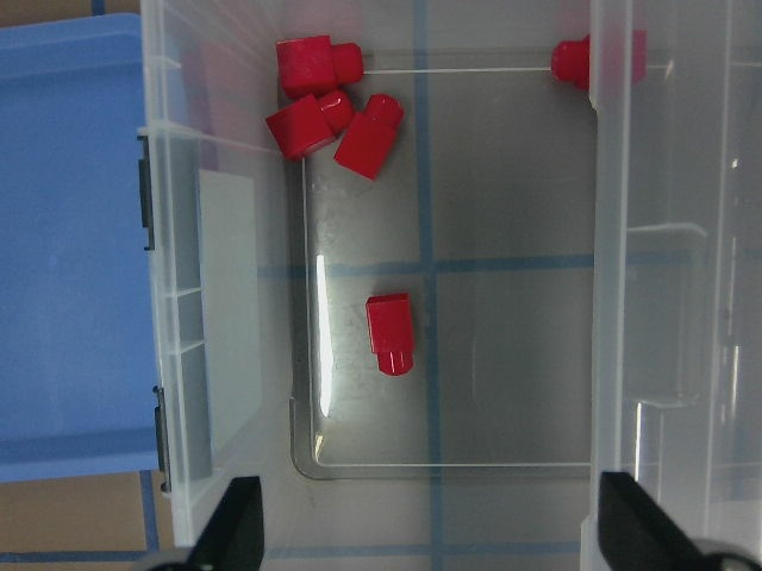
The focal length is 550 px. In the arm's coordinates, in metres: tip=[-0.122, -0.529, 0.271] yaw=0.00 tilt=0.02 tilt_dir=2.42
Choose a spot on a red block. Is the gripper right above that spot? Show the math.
Red block: pixel (389, 321)
Spot straight below the gripper: (409, 334)
Gap right in the image ~ -0.014 m
Gap up in the image ~ 0.010 m
Image right, in the arm's axes = (cos(yaw), sin(yaw)) = (cos(0.00), sin(0.00)) = (1.000, 0.000)
Image up, in the arm's axes = (-sin(yaw), cos(yaw)) = (0.000, 1.000)
Move = gap right * image right + gap up * image up = -0.014 * (1.000, 0.000) + 0.010 * (0.000, 1.000) = (-0.014, 0.010) m
Target = tip + move = (-0.122, -0.529) + (-0.014, 0.010) = (-0.136, -0.519) m
Distance to move = sqrt((-0.014)**2 + 0.010**2) = 0.017 m
Lined up (within 0.02 m)? 0.017 < 0.02, so yes
